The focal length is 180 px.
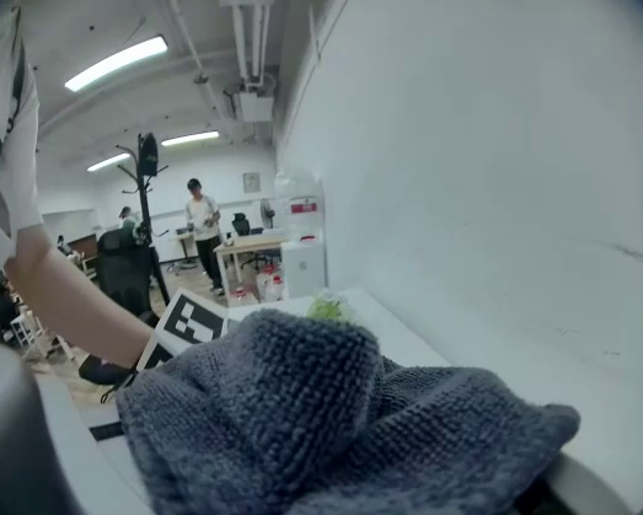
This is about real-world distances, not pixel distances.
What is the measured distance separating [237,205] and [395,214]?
4905 millimetres

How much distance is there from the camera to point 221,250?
188.0cm

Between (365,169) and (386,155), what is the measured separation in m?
0.142

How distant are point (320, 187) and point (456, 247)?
1013mm

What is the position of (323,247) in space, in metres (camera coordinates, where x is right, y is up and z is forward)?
(0.016, 0.066, 1.242)

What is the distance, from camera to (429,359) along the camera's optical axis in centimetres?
36.5

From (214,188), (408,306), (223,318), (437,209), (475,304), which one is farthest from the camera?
(214,188)

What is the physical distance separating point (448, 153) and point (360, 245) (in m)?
0.498

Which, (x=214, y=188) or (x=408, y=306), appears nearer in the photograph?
(x=408, y=306)

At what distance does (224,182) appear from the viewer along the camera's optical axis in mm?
4380

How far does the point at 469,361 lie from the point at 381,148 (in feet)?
2.131

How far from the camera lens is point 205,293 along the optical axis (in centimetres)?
277.0

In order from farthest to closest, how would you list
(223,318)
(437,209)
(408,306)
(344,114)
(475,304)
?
(344,114) → (408,306) → (437,209) → (475,304) → (223,318)

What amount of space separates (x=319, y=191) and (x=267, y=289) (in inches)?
37.78

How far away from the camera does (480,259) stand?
287mm

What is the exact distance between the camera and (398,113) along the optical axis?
44.3 centimetres

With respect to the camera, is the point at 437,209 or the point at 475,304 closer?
the point at 475,304

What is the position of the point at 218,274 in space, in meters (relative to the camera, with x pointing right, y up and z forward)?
(-1.685, -0.263, 2.806)

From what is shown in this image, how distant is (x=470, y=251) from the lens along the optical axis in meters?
0.308

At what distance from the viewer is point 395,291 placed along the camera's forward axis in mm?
576

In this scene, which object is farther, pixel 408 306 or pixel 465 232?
pixel 408 306

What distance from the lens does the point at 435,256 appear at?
0.403 m

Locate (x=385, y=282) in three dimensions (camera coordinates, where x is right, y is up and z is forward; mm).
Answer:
(225, -85, 629)
